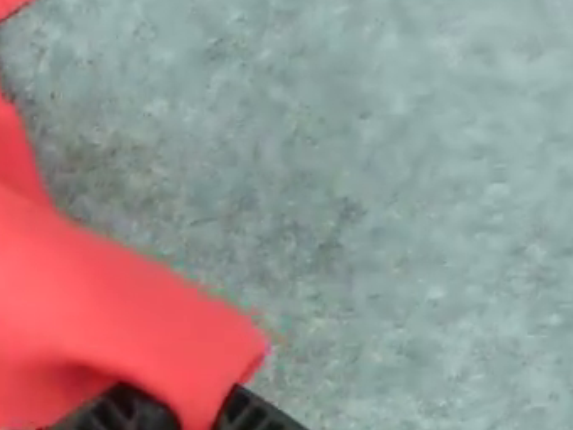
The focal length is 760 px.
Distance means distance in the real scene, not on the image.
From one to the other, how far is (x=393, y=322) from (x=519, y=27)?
15.8 centimetres

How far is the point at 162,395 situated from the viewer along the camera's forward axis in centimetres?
12.1

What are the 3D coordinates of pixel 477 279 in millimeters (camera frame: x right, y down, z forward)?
(85, 29, 350)

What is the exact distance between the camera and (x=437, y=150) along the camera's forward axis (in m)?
0.35

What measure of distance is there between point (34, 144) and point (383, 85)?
0.506 ft

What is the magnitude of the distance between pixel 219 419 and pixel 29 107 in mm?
172

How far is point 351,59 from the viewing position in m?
0.33

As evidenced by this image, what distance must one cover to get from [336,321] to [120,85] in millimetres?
124

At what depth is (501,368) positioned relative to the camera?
0.35 m

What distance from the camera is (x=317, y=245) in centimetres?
31.1

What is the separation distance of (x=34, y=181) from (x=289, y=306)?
0.11 m

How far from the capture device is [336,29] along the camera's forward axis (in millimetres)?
327

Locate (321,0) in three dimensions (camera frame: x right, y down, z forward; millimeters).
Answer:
(14, -88, 324)

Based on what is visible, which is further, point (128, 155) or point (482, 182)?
point (482, 182)

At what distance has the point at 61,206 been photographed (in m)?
0.26

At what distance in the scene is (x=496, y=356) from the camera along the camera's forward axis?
0.35m

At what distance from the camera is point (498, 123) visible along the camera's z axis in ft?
1.20

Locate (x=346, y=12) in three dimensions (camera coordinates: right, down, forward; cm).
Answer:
(2.5, -8.4, 33.0)

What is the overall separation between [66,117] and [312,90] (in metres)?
0.10
